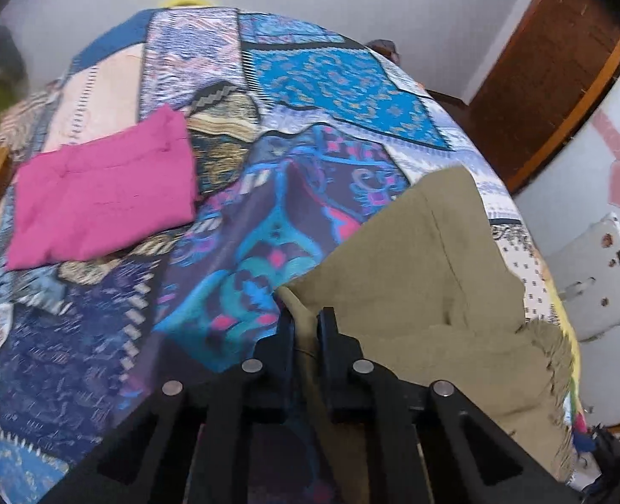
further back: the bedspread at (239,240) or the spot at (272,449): The bedspread at (239,240).
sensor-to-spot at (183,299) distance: 4 inches.
